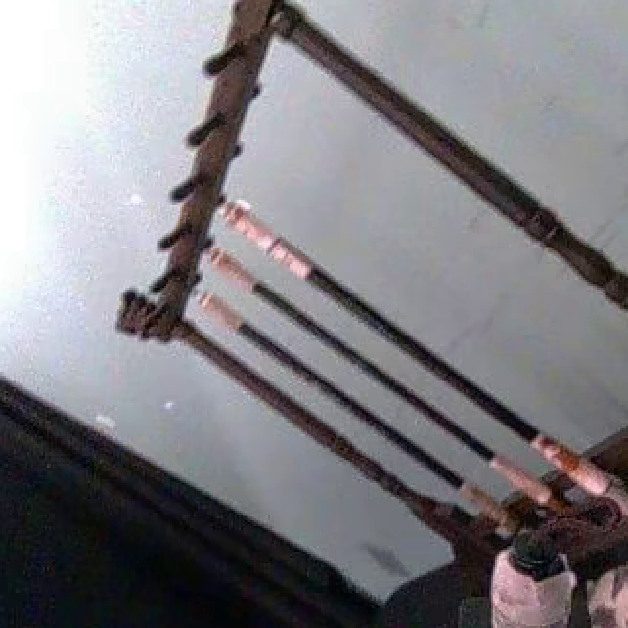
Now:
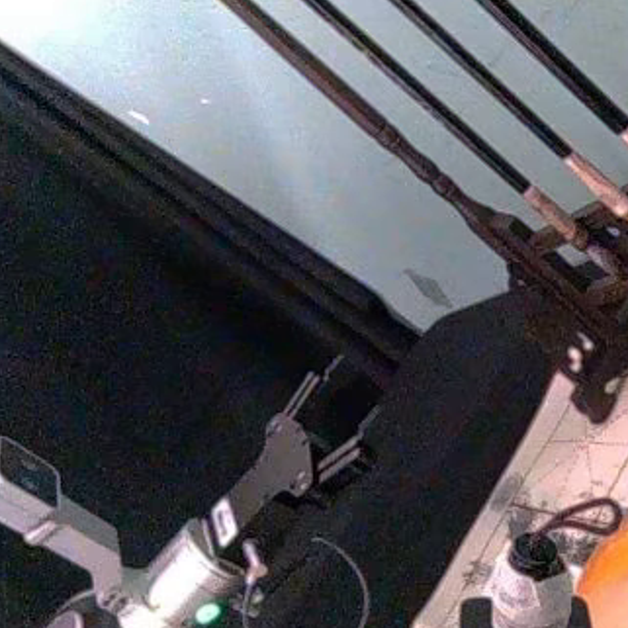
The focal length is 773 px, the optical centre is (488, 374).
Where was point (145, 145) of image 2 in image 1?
[109, 446]
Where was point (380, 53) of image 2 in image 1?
[327, 384]
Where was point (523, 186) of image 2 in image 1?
[458, 484]
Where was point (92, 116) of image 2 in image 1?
[61, 422]
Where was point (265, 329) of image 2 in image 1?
[224, 615]
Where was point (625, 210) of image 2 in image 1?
[546, 497]
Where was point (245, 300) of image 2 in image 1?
[204, 586]
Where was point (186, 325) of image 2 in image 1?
[144, 618]
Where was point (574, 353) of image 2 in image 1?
hidden
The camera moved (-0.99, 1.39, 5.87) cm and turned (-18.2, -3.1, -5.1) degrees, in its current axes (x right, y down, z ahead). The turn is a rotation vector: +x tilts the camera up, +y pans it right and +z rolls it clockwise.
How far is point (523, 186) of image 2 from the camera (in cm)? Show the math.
Match in image 1: (458, 484)
Lens distortion: small
Corrected for the turn = (458, 484) rotated by (18.2, 3.1, 5.1) degrees = (501, 235)
Parallax in y = 235 - 186 = 49 px
Pixels from centre = 235 - 374 = -139 px
Depth = (focal length * move down - pixels from centre * move ahead) / parallax = (773 * 1.39 - (-139) * 5.87) / 49 = (1074.47 - (-815.93)) / 49 = 1890.4 / 49 = 38.6 cm
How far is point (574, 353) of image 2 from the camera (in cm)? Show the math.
Match in image 1: hidden, so can't triangulate
Depth by eye ≈ 47.3 cm
